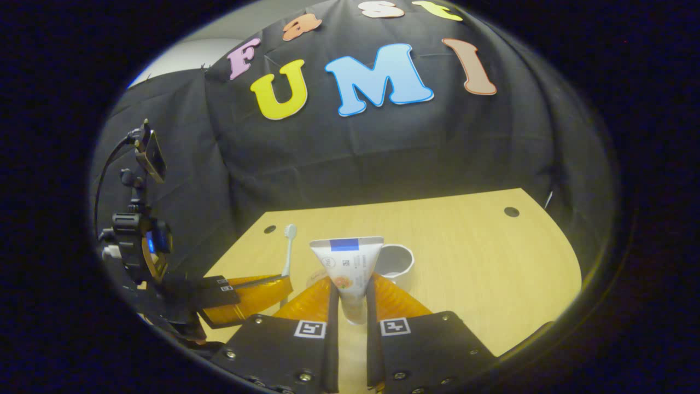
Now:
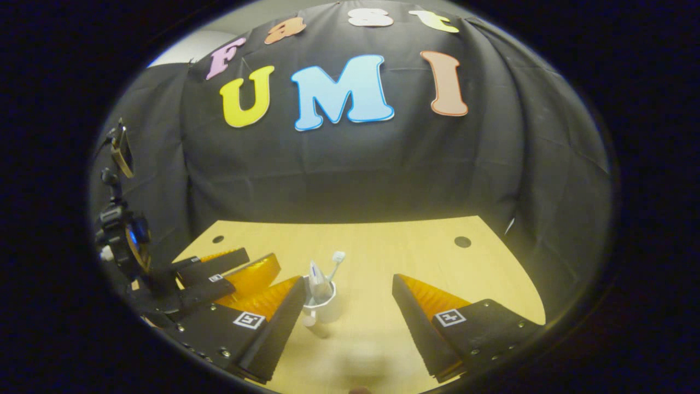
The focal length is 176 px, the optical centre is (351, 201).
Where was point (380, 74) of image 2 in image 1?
[412, 60]
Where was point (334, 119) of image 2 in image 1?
[378, 103]
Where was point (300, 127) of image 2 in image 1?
[344, 113]
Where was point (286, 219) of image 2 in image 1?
[338, 203]
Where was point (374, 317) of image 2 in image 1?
[443, 286]
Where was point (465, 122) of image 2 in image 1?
[495, 100]
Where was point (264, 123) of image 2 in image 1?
[305, 113]
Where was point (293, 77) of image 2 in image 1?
[327, 68]
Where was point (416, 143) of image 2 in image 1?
[458, 121]
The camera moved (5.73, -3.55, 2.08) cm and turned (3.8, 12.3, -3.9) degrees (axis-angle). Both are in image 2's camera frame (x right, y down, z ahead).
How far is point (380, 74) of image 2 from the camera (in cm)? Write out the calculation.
In image 1: (412, 60)
Lens distortion: too large to triangulate
Depth by eye ≈ 43.2 cm
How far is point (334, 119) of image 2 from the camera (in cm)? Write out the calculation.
In image 1: (378, 103)
Lens distortion: too large to triangulate
Depth by eye ≈ 53.2 cm
